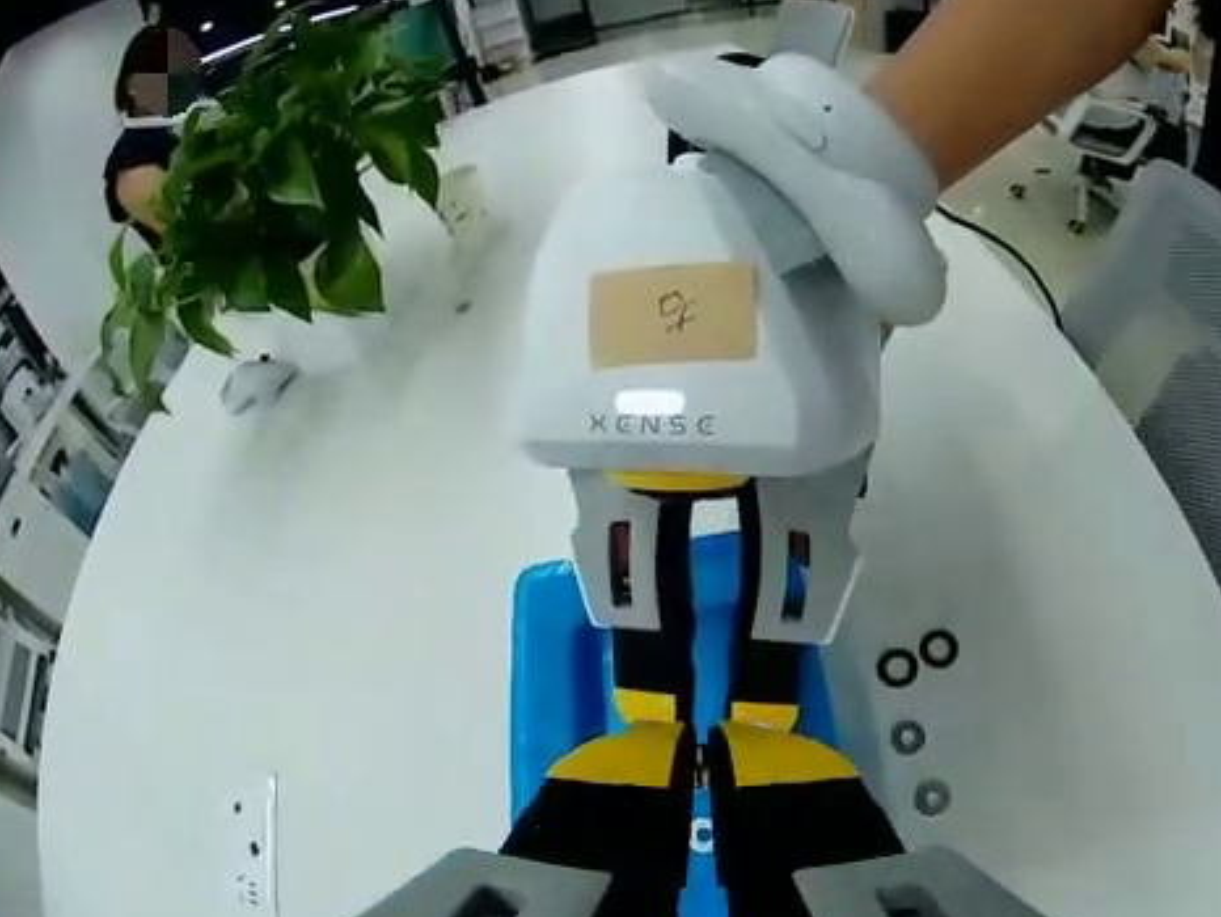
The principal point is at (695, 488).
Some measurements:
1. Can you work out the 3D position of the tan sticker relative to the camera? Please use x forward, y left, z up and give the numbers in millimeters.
[79, 1, 24]
